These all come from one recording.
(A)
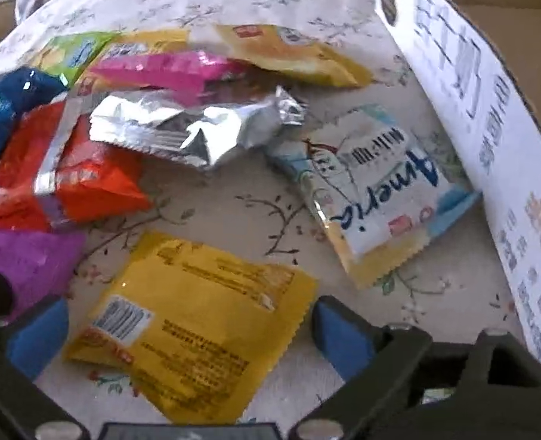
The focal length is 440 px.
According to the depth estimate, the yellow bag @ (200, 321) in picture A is 14 cm from the camera.
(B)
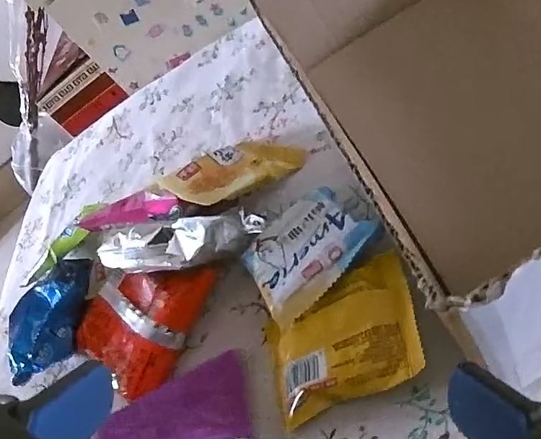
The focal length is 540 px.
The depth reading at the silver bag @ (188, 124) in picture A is 17 cm.
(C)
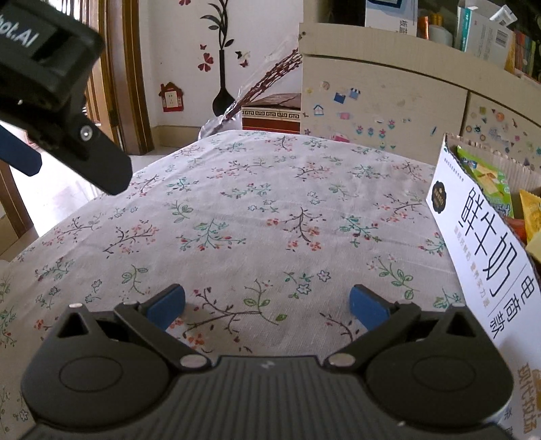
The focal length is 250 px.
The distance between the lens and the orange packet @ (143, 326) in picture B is 28 cm.
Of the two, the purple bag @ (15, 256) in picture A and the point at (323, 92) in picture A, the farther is the point at (323, 92) in picture A.
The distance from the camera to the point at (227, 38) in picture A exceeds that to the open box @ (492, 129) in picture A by 7 cm.
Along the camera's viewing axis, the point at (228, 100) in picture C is 91 cm out.
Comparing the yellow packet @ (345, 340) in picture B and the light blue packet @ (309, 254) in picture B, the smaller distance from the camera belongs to the yellow packet.
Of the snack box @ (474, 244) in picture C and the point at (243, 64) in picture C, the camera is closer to the snack box @ (474, 244) in picture C.
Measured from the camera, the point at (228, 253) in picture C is 18 cm away.
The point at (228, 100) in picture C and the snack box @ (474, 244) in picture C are 98 cm apart.
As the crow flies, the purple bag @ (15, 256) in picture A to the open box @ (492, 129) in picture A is 20 cm.
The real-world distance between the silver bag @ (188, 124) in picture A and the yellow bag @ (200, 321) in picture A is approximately 8 cm.
